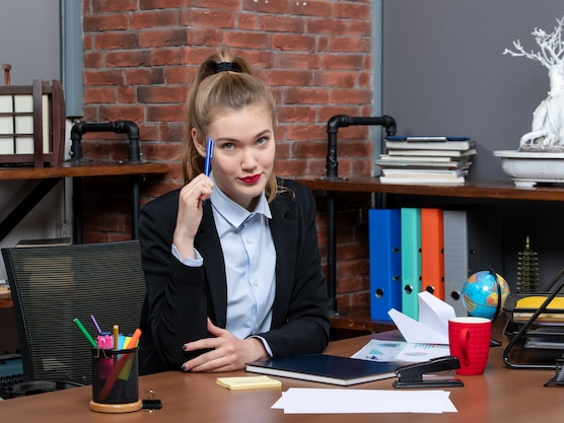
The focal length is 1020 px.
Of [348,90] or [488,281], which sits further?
[348,90]

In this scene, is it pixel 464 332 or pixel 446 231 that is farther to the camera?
pixel 446 231

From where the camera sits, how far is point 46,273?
92.1 inches

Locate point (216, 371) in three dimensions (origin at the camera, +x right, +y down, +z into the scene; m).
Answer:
(-0.13, 0.31, 1.97)

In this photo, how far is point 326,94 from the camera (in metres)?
3.83

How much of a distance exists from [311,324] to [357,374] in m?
0.39

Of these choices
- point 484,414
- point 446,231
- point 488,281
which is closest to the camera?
point 484,414

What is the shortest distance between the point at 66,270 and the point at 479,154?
1808 millimetres

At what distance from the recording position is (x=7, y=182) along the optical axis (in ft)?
12.0

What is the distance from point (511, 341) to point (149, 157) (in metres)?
1.90

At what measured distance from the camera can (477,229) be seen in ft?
11.3

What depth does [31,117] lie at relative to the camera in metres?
3.26

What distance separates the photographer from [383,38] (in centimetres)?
398

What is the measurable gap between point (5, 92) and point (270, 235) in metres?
1.32

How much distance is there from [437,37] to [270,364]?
212 cm

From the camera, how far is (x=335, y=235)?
3.68m

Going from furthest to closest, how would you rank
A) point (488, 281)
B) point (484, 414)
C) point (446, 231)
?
point (446, 231) → point (488, 281) → point (484, 414)

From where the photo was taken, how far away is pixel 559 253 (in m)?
3.47

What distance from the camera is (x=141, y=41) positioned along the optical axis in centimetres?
356

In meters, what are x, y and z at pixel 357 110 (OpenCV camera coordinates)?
(0.29, -0.39, 3.93)

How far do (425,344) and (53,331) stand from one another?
85cm

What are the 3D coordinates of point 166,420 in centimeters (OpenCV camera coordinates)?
(-18, 33, 162)
